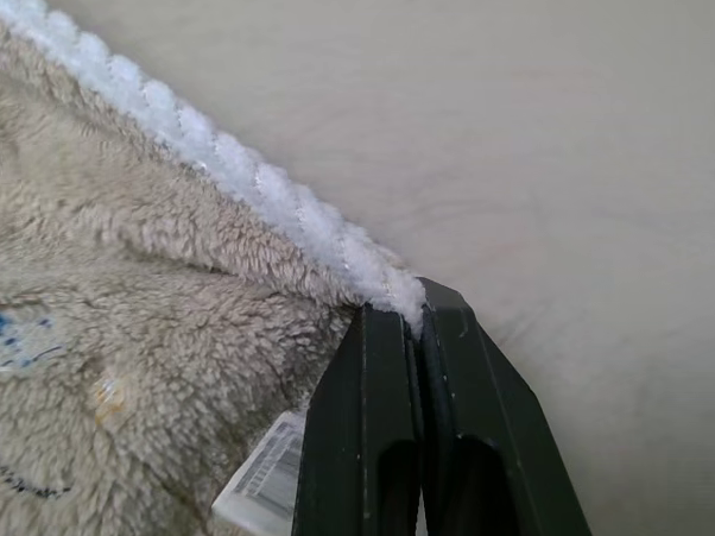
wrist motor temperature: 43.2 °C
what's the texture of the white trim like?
ridged, like twisted rope
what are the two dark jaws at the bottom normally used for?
gripping and holding things
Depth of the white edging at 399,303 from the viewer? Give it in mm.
80 mm
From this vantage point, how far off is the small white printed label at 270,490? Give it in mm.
77 mm
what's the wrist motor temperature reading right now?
the wrist motor is reading 43.2 °c.
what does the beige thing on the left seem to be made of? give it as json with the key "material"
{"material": "fluffy fabric"}
